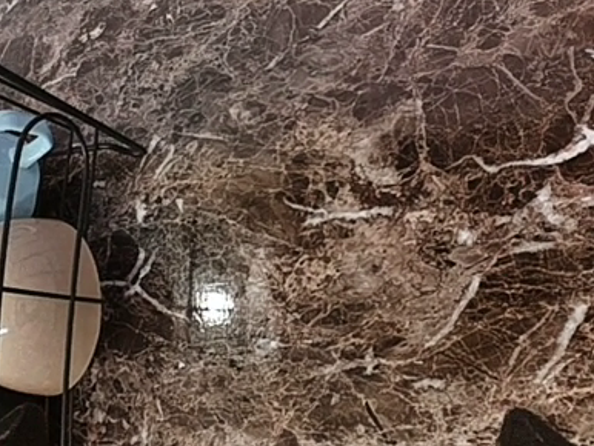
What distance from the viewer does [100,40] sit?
1.229 ft

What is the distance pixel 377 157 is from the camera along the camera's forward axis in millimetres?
271

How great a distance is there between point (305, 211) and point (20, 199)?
19.3 cm

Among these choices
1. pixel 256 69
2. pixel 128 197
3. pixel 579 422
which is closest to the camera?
pixel 579 422

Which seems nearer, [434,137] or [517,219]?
[517,219]

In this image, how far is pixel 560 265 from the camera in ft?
0.740

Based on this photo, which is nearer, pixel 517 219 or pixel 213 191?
pixel 517 219

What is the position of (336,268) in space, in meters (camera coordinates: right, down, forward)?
(0.020, 0.023, 0.270)

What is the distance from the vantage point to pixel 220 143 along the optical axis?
311 millimetres

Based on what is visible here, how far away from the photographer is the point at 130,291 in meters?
0.318

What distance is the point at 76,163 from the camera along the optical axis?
1.176ft

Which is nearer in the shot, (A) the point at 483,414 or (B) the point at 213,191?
(A) the point at 483,414

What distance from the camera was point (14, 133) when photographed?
31.5 centimetres

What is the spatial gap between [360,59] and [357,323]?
0.472 feet

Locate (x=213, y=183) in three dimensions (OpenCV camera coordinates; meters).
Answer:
(-0.049, -0.023, 0.308)

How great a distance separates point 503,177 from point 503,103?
1.51 inches

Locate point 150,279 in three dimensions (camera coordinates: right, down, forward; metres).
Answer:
(-0.089, 0.035, 0.314)

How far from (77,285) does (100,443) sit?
11.3 cm

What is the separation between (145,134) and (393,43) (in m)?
0.170

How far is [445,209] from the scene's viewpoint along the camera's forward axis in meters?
0.252

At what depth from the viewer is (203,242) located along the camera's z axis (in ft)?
0.994

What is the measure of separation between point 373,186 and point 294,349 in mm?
93

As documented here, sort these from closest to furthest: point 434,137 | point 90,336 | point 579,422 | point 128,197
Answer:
point 579,422, point 434,137, point 90,336, point 128,197
